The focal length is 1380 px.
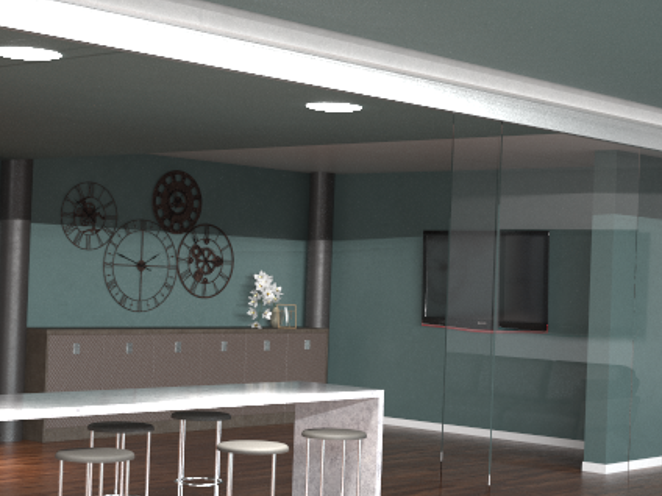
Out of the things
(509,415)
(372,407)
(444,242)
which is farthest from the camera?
(444,242)

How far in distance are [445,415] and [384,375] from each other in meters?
7.31

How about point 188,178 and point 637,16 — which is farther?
point 188,178

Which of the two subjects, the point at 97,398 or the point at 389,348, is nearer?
the point at 97,398

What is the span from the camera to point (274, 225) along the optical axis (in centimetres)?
1240

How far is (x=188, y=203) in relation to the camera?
38.2 feet

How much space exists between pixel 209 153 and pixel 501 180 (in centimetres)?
620

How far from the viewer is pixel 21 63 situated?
17.3 feet

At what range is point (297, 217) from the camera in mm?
12610

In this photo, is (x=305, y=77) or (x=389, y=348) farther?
(x=389, y=348)

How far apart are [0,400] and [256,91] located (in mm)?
1723

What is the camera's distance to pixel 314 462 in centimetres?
748

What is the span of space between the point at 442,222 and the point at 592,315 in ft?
20.6

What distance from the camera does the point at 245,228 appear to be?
479 inches

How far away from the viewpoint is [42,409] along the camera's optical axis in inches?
224

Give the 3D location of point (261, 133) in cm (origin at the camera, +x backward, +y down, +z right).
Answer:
(-745, -61, -37)

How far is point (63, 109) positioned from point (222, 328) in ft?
16.4

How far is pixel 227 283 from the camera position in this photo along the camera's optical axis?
12.0 meters

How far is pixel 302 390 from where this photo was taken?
22.9 feet

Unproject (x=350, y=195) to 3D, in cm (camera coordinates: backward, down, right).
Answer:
(-1257, -47, 18)

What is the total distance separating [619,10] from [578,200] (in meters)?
1.82

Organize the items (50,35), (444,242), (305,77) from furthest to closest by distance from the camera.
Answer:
(444,242)
(305,77)
(50,35)

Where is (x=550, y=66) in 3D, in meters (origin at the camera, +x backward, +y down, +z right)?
(-4.75, -0.63, 0.76)
